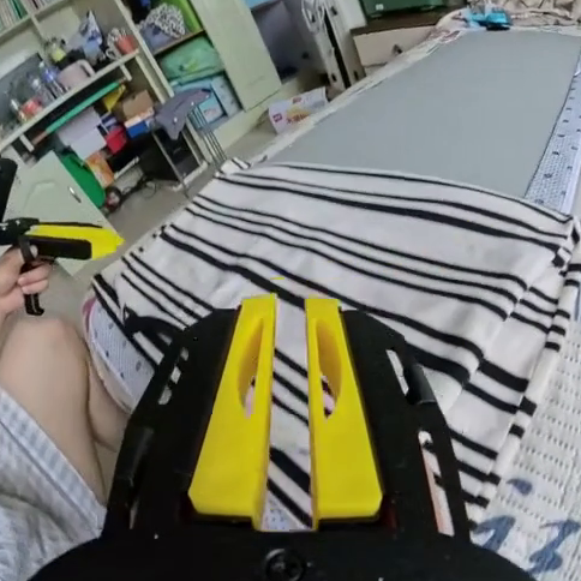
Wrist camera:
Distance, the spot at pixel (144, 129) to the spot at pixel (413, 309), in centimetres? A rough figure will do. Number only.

286

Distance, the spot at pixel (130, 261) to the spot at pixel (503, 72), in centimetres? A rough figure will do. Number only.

118

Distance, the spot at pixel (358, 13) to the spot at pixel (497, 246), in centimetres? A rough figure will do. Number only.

275

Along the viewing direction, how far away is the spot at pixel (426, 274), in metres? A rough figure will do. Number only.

0.39

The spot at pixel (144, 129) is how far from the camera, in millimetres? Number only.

2488

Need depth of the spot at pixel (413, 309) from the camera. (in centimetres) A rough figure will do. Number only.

36

